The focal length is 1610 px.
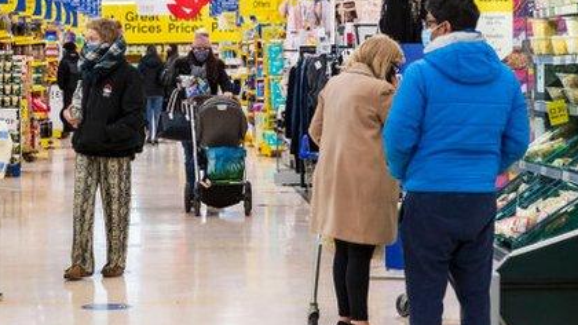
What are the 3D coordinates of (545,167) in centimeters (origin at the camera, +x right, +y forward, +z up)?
(122, 776, -2)

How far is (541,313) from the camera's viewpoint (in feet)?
23.1

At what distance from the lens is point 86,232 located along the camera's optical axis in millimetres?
10163

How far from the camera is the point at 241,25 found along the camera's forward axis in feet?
108

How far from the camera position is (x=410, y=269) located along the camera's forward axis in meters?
6.13

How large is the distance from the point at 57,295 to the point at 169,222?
4517 mm

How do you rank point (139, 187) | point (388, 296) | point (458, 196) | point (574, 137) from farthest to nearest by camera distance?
point (139, 187) > point (388, 296) > point (574, 137) > point (458, 196)

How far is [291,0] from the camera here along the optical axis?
766 inches

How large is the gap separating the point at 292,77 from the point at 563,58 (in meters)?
7.18

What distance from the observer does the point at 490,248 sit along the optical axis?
6.13 meters

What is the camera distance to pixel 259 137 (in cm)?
2475

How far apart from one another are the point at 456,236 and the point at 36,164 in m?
16.7

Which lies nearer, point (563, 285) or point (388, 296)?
point (563, 285)

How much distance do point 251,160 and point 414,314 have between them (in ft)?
55.8

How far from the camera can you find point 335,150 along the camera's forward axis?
24.4 feet

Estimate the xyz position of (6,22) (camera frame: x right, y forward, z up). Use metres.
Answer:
(-3.88, 21.98, 1.92)

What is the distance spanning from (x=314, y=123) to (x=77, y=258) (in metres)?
2.28

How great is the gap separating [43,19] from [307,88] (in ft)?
52.4

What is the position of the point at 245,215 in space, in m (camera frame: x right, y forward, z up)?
(-0.39, 14.58, -0.48)

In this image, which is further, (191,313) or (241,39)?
(241,39)

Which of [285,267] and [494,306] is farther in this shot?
[285,267]

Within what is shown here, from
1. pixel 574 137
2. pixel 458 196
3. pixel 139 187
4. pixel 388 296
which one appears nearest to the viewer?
pixel 458 196

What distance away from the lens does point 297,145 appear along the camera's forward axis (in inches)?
576
